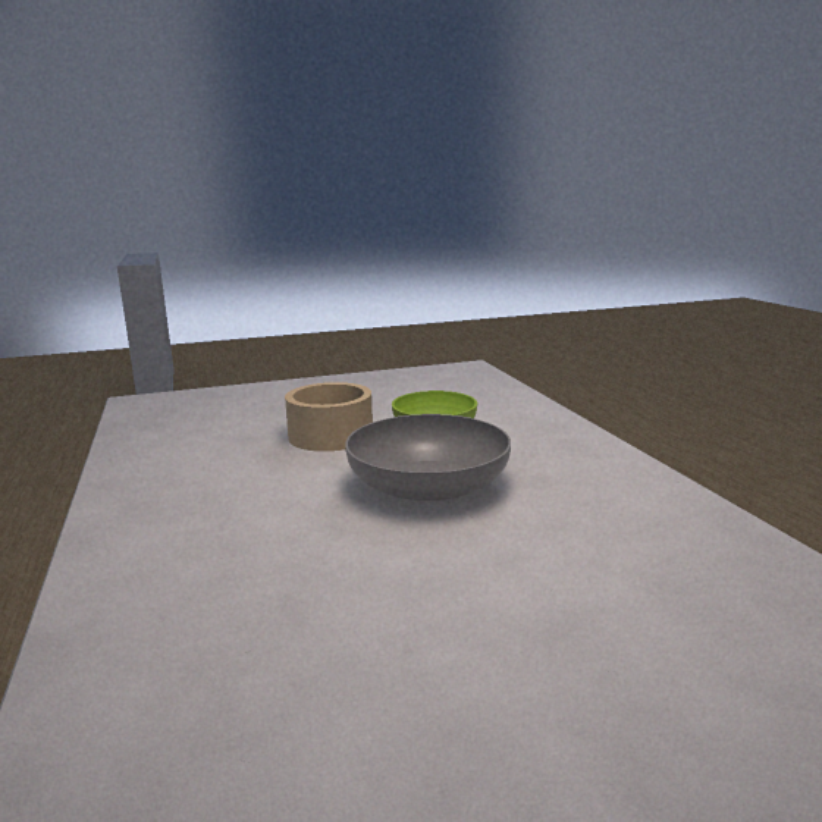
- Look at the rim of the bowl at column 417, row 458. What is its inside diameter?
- 14 centimetres.
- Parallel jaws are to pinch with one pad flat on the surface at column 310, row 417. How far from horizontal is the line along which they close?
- 0 deg.
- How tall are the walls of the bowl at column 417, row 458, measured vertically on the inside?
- 4 centimetres.
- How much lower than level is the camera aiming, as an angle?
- 18 deg.
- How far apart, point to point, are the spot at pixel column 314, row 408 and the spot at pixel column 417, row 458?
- 12 centimetres.
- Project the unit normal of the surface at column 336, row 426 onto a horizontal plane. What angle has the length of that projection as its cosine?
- 0 deg.
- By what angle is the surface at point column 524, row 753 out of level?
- 0 deg.
